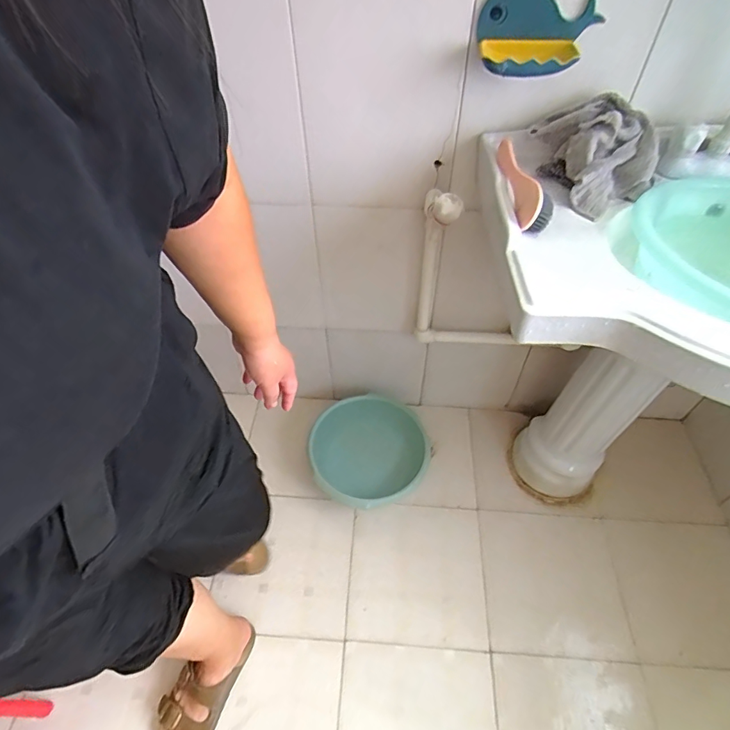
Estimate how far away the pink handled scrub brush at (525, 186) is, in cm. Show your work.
Edges: (506, 138), (538, 233)
True size across the view ≈ 13.8 cm
Size in the image = sqrt((538 - 506)^2 + (233 - 138)^2) = 100 px
Focal length ≈ 460 px
Distance = focal length * true size / size in the image = 460 * 13.8 / 100 = 63.5 cm
